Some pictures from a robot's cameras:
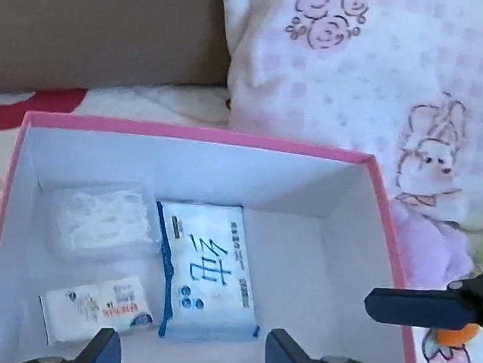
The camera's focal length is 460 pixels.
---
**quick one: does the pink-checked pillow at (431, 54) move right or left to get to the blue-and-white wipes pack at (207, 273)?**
left

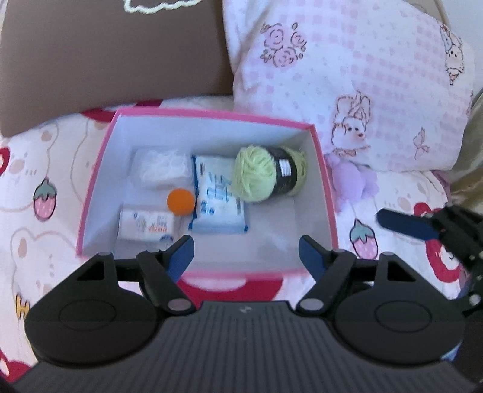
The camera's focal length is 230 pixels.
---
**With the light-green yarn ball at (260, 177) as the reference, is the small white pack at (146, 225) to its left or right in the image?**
left

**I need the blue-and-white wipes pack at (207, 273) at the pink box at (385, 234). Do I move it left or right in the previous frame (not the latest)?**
right

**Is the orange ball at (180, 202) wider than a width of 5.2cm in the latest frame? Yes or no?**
no

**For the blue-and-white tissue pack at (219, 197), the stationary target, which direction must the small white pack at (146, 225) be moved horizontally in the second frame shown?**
right

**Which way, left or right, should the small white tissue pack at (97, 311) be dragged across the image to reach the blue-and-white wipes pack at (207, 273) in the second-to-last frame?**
right

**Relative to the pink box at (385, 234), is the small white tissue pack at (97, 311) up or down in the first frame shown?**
down

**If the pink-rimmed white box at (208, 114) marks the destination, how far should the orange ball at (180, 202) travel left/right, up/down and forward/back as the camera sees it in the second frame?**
4.0cm to the right, 11.8cm up and 1.4cm back

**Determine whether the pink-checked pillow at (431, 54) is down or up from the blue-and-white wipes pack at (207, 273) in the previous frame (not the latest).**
up

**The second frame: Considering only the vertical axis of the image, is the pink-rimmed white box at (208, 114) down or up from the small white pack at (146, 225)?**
up

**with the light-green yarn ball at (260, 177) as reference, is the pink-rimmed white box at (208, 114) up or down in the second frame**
up

